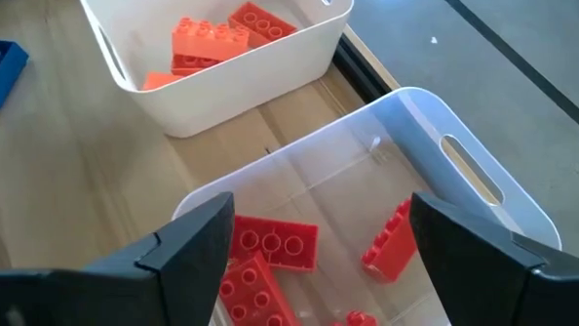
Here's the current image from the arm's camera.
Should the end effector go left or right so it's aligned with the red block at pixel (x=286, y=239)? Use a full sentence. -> Measured against the claw, the red block at pixel (x=286, y=239) lies left.
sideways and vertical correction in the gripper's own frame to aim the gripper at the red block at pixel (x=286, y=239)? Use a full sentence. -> The alignment correction needed for the red block at pixel (x=286, y=239) in the end effector's frame is 1.7 cm to the left and 8.3 cm down.
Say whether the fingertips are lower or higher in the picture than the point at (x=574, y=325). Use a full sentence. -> In the picture, the fingertips appear higher than the point at (x=574, y=325).
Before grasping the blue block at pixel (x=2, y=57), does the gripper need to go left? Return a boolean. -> true
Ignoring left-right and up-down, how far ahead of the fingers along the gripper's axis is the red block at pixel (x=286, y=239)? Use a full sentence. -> The forward distance from the fingertips along the gripper's pointing direction to the red block at pixel (x=286, y=239) is 9.4 cm.
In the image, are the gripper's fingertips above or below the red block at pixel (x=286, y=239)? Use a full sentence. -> The gripper's fingertips appear above the red block at pixel (x=286, y=239) in the image.
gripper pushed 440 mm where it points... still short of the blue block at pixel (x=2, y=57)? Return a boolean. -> false
